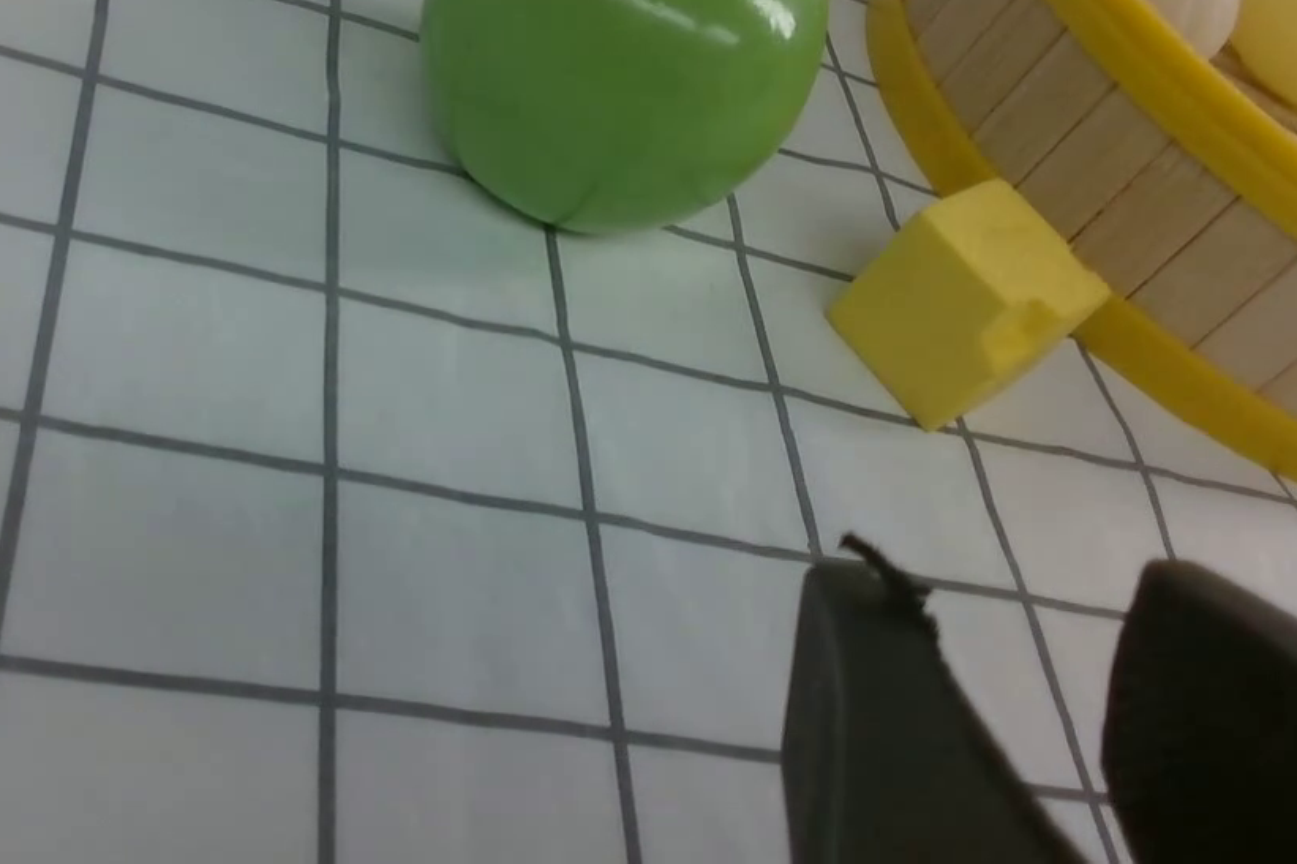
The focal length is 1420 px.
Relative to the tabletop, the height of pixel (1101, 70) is 50 millimetres.
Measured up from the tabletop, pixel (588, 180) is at 21 millimetres.
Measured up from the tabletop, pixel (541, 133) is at 26 millimetres.
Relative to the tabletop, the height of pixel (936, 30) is 20 millimetres.
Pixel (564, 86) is 38 millimetres above the tabletop.
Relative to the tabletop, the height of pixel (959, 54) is 23 millimetres.
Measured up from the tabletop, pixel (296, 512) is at 0 millimetres.
